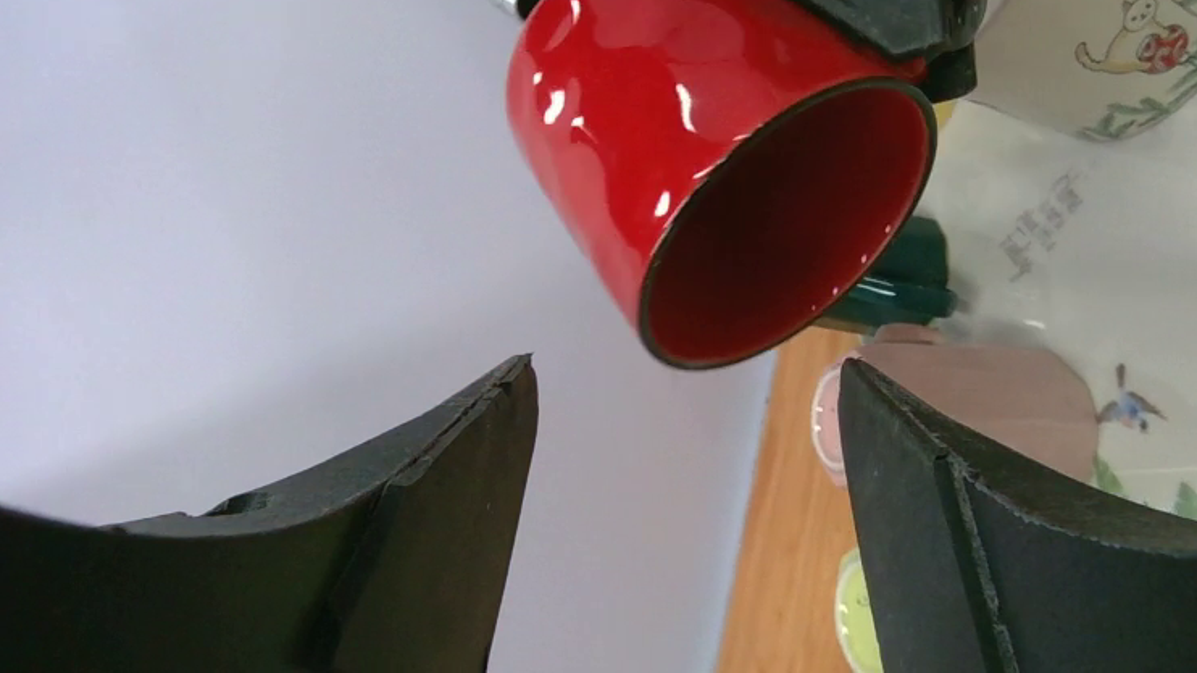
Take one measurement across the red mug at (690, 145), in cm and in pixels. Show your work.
Physical span ≈ 7.6 cm
Opposite edges: (568, 227), (846, 42)
Span in the image = √((846 - 568)² + (227 - 42)²) = 334 px
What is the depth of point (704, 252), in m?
0.21
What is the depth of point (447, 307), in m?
0.57
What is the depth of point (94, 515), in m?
0.51
